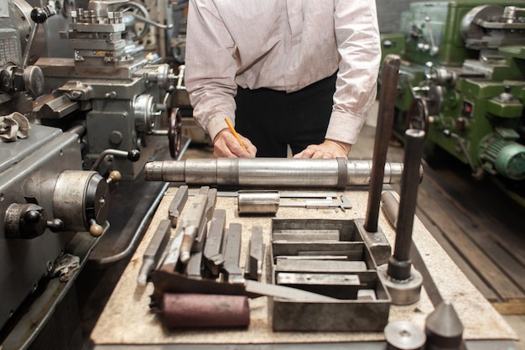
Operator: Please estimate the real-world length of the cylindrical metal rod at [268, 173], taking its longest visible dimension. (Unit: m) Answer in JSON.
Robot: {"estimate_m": 0.59}
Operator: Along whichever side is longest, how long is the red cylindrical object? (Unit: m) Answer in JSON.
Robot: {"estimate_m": 0.14}
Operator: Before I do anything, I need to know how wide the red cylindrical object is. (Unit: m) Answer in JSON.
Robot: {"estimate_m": 0.05}
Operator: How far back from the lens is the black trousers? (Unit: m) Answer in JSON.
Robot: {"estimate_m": 2.21}
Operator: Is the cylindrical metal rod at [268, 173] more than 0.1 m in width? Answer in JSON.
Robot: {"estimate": false}
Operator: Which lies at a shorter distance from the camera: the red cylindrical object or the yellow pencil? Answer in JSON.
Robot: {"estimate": "red cylindrical object"}
